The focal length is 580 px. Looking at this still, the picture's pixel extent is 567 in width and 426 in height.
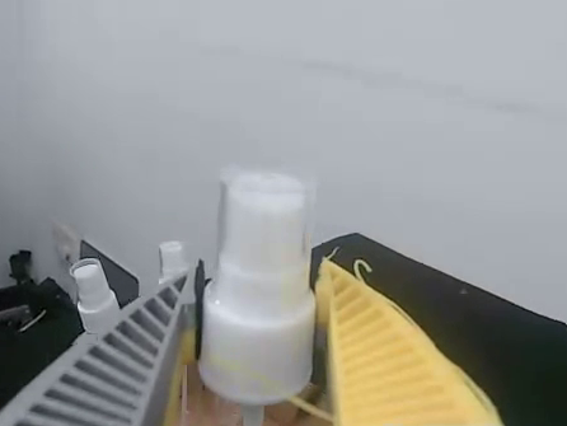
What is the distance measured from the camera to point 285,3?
55.9 cm

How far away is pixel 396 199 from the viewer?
528 millimetres

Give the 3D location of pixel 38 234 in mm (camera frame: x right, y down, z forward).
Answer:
(-408, 36, 958)

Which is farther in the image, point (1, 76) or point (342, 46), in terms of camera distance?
point (1, 76)

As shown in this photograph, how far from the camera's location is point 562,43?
1.349 ft

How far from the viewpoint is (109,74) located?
0.760m

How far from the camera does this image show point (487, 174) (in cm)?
47.0

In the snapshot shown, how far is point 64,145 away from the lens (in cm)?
86.1

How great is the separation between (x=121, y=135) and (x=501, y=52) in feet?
1.655

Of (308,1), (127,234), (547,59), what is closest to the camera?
(547,59)

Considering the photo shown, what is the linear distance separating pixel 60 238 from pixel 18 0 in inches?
14.97

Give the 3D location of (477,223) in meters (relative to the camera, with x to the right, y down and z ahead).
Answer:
(0.159, 0.008, 0.482)

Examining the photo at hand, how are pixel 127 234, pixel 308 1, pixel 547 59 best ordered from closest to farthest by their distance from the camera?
pixel 547 59
pixel 308 1
pixel 127 234

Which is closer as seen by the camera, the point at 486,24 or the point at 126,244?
the point at 486,24

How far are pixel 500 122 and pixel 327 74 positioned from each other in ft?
0.553

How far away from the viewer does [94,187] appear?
0.831 m

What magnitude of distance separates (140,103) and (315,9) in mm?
290

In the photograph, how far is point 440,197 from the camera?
19.70 inches

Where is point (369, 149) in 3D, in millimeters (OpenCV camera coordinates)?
(80, -59, 535)

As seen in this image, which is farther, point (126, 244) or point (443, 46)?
point (126, 244)

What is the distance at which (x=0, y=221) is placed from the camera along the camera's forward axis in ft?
3.266

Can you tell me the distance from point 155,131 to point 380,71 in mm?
324

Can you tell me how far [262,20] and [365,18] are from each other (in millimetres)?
122
